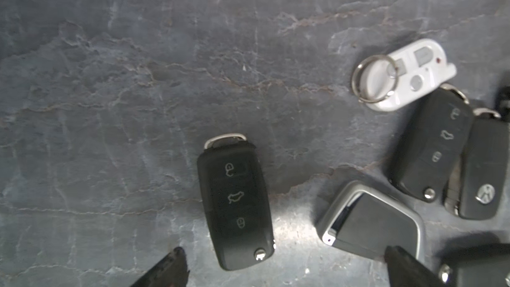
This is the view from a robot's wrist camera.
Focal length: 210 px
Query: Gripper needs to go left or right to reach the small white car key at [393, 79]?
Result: Right, as far as I can tell.
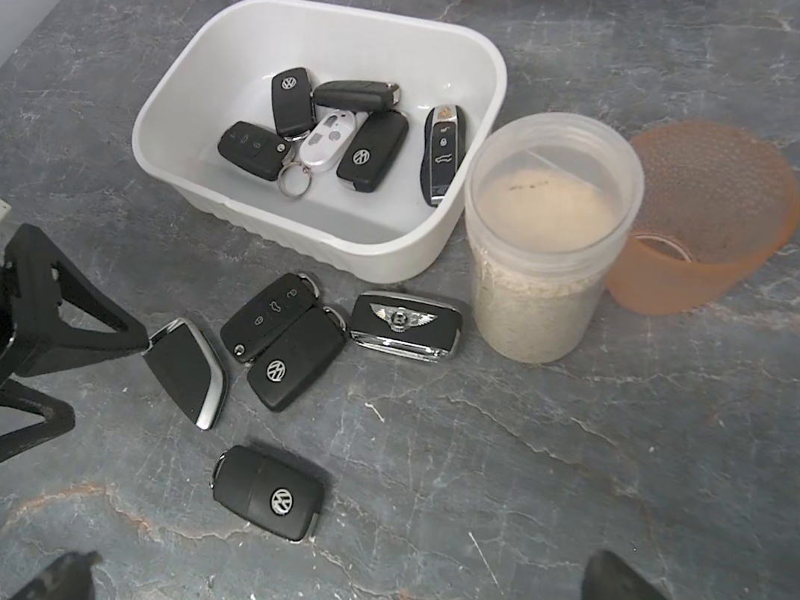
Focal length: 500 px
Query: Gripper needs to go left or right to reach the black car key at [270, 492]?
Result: Left, as far as I can tell.
